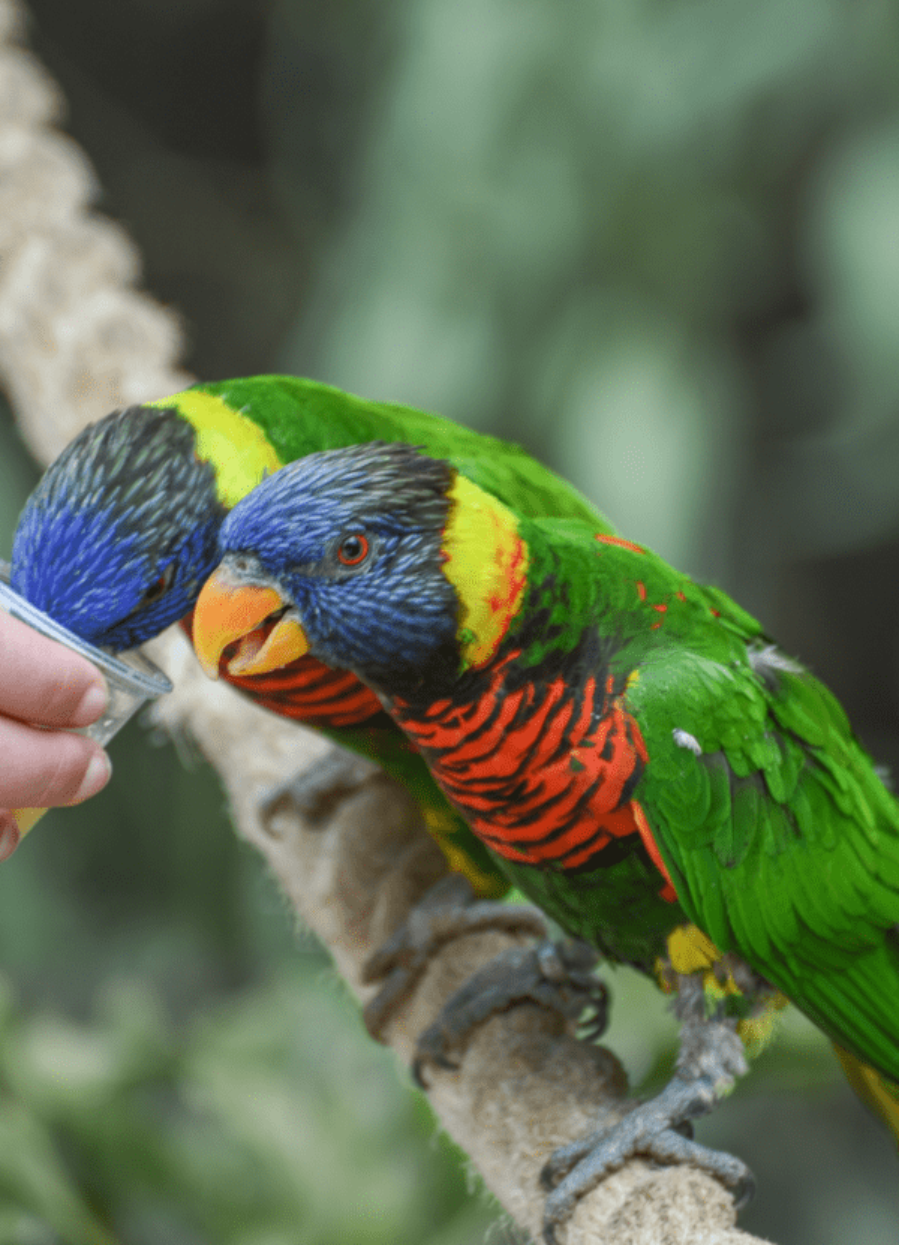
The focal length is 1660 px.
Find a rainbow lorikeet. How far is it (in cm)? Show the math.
Location: (174, 516)
Endpoints: (62, 457), (507, 884)
Size in the image = sqrt((507 - 62)^2 + (884 - 457)^2) = 617 px
True size ≈ 11.5 cm
Depth = focal length * true size / size in the image = 1660 * 11.5 / 617 = 30.9 cm
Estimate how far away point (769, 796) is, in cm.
29.5
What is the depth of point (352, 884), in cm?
38.1
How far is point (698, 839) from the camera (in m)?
0.29
